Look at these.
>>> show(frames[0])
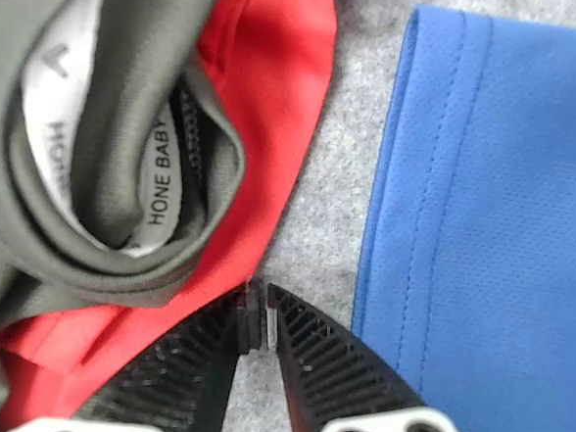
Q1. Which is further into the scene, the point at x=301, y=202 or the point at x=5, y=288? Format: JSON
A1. {"estimate": "point at x=301, y=202"}

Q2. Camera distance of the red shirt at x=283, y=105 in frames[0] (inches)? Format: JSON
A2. {"estimate_in": 4.6}

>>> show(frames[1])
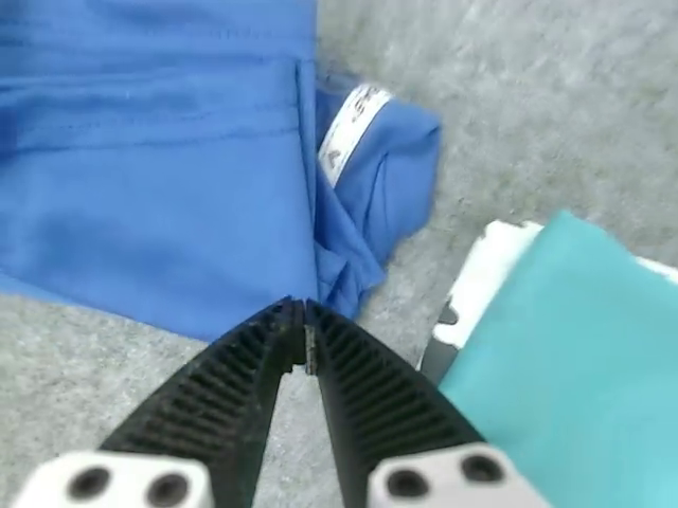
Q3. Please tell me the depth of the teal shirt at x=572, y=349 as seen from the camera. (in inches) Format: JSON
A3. {"estimate_in": 6.2}

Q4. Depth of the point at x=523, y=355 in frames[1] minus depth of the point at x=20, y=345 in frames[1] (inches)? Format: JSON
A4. {"estimate_in": -1.0}

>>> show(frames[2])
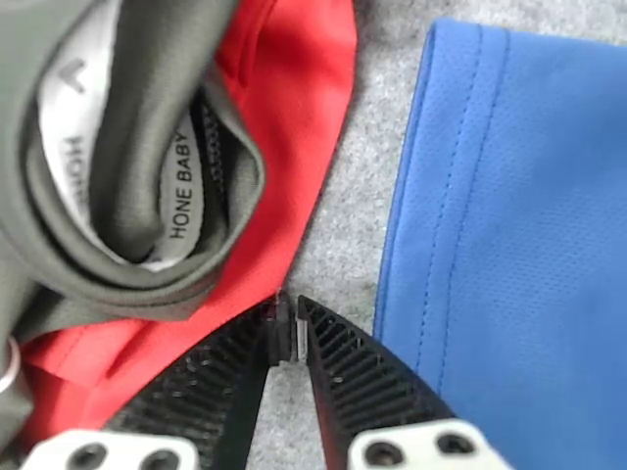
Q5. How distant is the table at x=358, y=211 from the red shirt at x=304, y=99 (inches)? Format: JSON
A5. {"estimate_in": 1.3}

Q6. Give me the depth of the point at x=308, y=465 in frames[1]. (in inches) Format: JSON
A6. {"estimate_in": 7.9}

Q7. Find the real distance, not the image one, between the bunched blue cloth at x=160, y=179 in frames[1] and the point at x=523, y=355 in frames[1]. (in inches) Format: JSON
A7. {"estimate_in": 5.0}

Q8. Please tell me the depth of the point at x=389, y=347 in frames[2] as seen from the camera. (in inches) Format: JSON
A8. {"estimate_in": 4.7}

